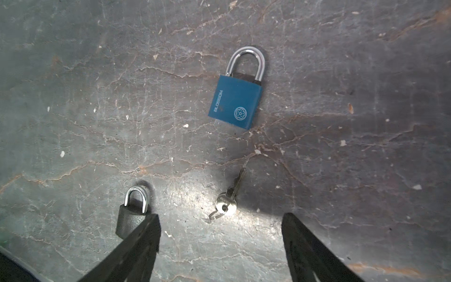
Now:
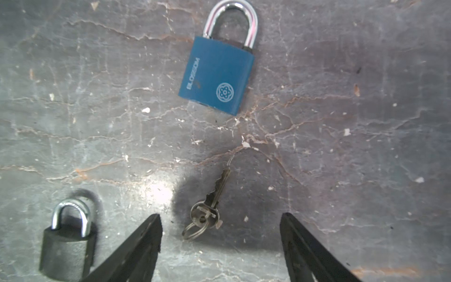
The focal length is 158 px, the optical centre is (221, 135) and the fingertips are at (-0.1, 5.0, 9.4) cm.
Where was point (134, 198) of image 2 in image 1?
[176, 189]
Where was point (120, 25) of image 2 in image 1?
[171, 68]
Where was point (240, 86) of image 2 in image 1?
[251, 109]
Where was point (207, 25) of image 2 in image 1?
[228, 66]
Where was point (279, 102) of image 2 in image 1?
[283, 119]
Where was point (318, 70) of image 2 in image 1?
[316, 93]
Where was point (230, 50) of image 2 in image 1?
[244, 84]
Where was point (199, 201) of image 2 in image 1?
[222, 194]
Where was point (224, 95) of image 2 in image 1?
[240, 115]
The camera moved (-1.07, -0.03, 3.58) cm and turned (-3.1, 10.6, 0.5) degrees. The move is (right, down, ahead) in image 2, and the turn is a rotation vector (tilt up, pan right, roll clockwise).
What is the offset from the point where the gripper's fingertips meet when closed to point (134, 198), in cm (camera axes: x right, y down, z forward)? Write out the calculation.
In image 1: (176, 189)
Lens distortion: small, but non-square pixels can throw off triangulation
Estimated depth ≈ 11.3 cm
Right of the camera ≈ -6.3 cm
Down from the camera ≈ 4.3 cm
From the fingertips = (right, down, depth) − fingertips = (-6.3, 4.3, 11.3) − (-0.1, 5.0, 9.4) = (-6.2, -0.7, 1.9) cm
Between the fingers? no
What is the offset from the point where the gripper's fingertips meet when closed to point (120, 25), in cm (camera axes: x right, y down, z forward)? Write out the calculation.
In image 1: (171, 68)
Lens distortion: small
With the camera's turn undone = (171, 68) rotated by (3.1, -10.6, -0.5) degrees = (134, 52)
Parallax in y = 52 − 25 = 27 px
Pixels from centre = 52 − 135 = -83 px
Depth = (focal length × move down − pixels from centre × move ahead) / parallax = (158 × (-0.03) − (-83) × 3.58) / 27 = (-4.74 − (-297.14)) / 27 = 292.4 / 27 = 10.8 cm
Right of the camera ≈ -6.9 cm
Down from the camera ≈ -7.0 cm
From the fingertips = (right, down, depth) − fingertips = (-6.9, -7.0, 10.8) − (-0.1, 5.0, 9.4) = (-6.8, -12.0, 1.4) cm
Between the fingers? no
